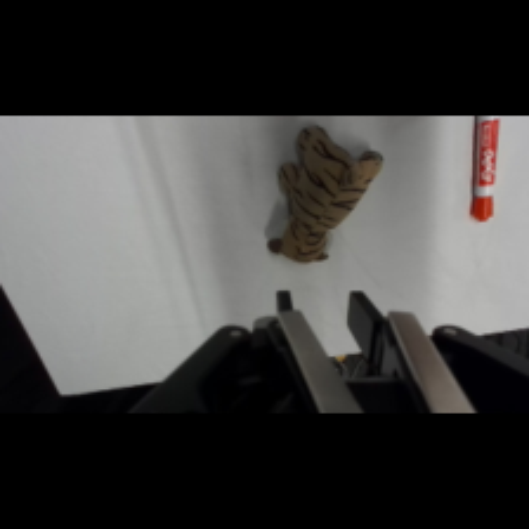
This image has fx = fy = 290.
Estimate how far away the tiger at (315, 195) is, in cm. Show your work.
Physical size ≈ 13.4 cm
Edge pixels: (282, 254), (342, 149)
Size in pixels = √((342 - 282)² + (254 - 149)²) = 121 px
Distance = focal length × physical size / size in pixels = 290 × 13.4 / 121 = 32.1 cm
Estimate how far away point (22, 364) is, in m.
0.423
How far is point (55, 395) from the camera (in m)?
0.444
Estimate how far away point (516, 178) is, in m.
0.326
